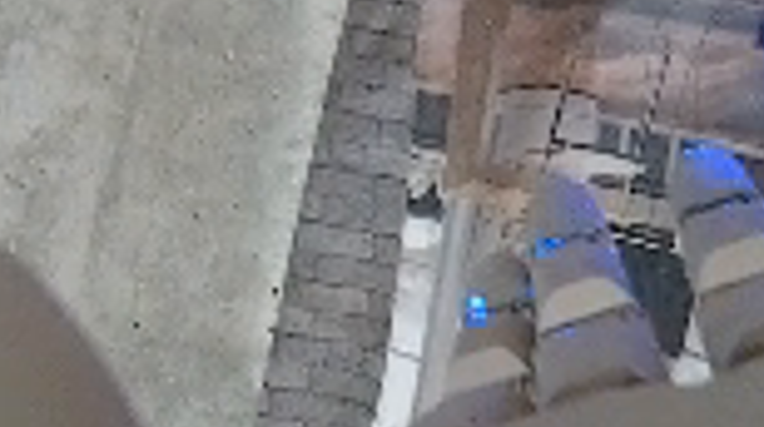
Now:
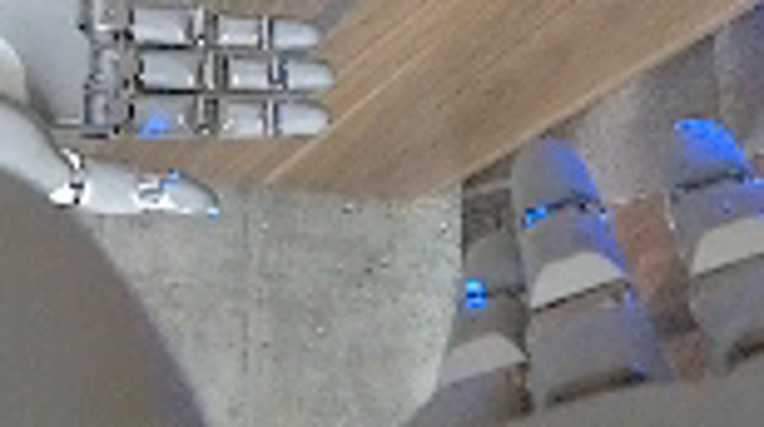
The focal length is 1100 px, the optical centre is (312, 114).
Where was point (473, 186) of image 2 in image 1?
out of view
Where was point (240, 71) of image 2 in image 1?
out of view
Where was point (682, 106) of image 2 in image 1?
out of view
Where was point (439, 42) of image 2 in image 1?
out of view
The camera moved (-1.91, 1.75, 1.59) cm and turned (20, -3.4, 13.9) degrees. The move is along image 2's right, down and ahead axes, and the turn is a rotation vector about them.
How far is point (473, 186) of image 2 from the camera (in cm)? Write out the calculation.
In image 1: out of view, so can't triangulate
Depth ≈ 101.2 cm
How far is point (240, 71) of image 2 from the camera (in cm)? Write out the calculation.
In image 1: out of view, so can't triangulate
Depth ≈ 54.4 cm
